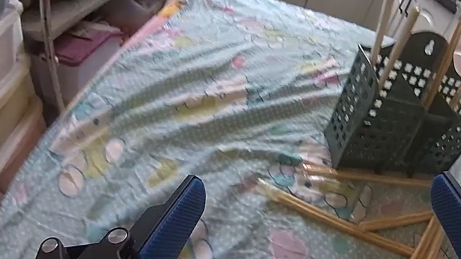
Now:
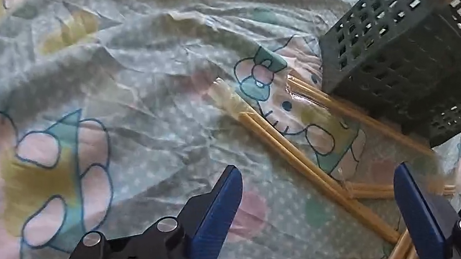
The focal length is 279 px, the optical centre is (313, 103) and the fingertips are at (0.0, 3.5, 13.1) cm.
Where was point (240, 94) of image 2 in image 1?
[275, 185]
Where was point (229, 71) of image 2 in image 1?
[265, 173]
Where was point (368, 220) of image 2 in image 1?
[384, 244]
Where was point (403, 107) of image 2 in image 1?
[397, 158]
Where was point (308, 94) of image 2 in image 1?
[321, 174]
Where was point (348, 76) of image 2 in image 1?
[344, 153]
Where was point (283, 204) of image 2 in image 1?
[317, 243]
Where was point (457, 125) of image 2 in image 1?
[452, 155]
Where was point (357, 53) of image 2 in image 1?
[344, 137]
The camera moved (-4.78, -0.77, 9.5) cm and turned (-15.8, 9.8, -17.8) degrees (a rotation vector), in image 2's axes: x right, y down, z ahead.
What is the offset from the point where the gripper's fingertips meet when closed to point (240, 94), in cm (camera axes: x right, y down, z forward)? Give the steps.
In image 1: (275, 185)
Lens distortion: small
With the camera's turn undone = (275, 185) rotated by (15.8, -9.8, 17.8) degrees = (216, 86)
Shift in x = 216 - 240 = -24 px
Pixels from centre = 216 - 313 = -97 px
Depth = (focal length × move right - pixels from centre × move ahead) / shift = (279 × (-4.78) - (-97) × 9.5) / (-24) = (-1333.62 - (-921.5)) / (-24) = -412.12 / (-24) = 17.2 cm
Right of the camera ≈ -4.7 cm
Down from the camera ≈ -0.6 cm
From the fingertips = (right, down, depth) - fingertips = (-4.7, -0.6, 17.2) - (0.0, 3.5, 13.1) = (-4.7, -4.1, 4.1) cm
Is that point where the fingertips would close? no
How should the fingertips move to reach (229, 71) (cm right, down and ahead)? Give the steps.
In image 1: (265, 173)
Lens distortion: small
With the camera's turn undone = (265, 173) rotated by (15.8, -9.8, 17.8) degrees = (208, 71)
Shift in x = 208 - 229 = -21 px
Pixels from centre = 208 - 313 = -105 px
Depth = (focal length × move right - pixels from centre × move ahead) / shift = (279 × (-4.78) - (-105) × 9.5) / (-21) = (-1333.62 - (-997.5)) / (-21) = -336.12 / (-21) = 16.0 cm
Right of the camera ≈ -5.0 cm
Down from the camera ≈ -1.9 cm
From the fingertips = (right, down, depth) - fingertips = (-5.0, -1.9, 16.0) - (0.0, 3.5, 13.1) = (-5.0, -5.4, 2.9) cm
Is that point where the fingertips would close? no
